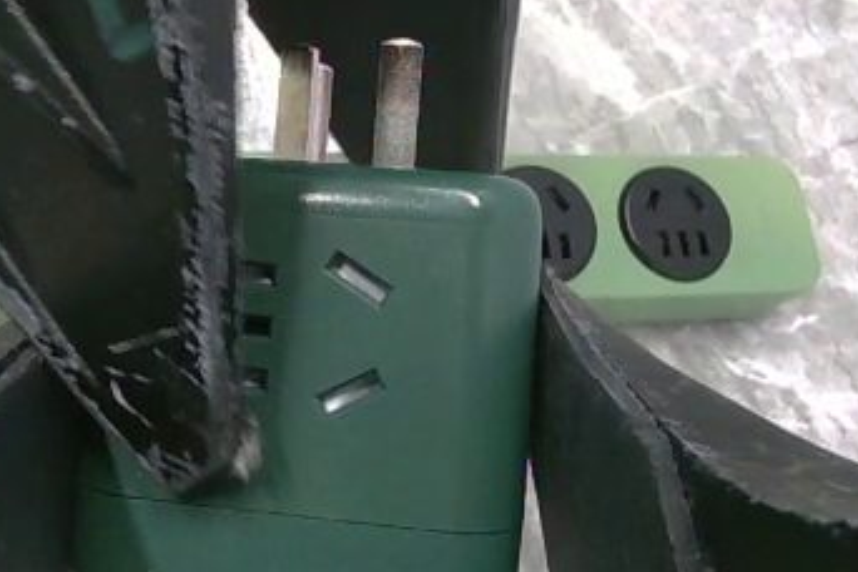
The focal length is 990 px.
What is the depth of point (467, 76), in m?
0.177
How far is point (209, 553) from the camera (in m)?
0.118
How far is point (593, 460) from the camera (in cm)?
10.2
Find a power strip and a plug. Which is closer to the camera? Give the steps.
Power strip: at (656, 239), depth ≈ 29.2 cm
Plug: at (387, 277), depth ≈ 11.8 cm
Comparison: 11.8 < 29.2
Answer: plug
